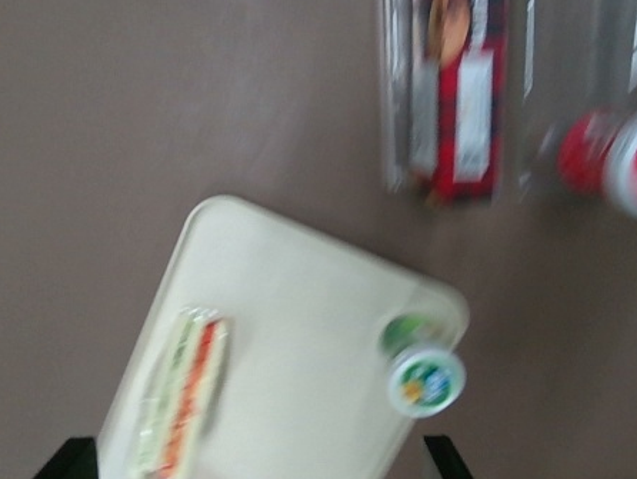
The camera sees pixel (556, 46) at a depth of 17.8in.
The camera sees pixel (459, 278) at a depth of 19.7in.
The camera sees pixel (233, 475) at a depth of 21.3in.
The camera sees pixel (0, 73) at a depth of 17.6in.
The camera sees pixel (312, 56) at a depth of 17.7in.
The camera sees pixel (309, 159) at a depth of 18.5in.
